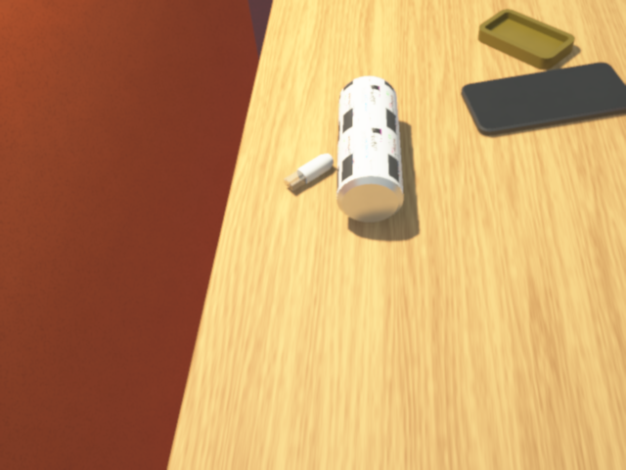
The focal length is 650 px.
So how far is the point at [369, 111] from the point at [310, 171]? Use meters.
0.072

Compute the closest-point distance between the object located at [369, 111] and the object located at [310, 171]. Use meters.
0.009

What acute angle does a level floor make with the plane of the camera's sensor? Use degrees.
41

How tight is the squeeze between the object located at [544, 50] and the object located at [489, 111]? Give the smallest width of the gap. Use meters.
0.010

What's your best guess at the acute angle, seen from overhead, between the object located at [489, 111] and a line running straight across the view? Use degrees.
8

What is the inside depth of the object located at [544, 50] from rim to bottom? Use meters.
0.008

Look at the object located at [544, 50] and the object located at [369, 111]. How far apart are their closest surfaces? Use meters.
0.151

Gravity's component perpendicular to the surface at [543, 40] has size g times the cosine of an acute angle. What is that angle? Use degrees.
1

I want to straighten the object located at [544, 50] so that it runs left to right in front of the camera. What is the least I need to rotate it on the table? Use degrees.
48

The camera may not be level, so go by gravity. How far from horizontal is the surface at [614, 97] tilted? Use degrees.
0

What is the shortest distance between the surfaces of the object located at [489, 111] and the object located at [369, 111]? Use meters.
0.070

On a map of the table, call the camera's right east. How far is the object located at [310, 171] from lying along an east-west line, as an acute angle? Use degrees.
38

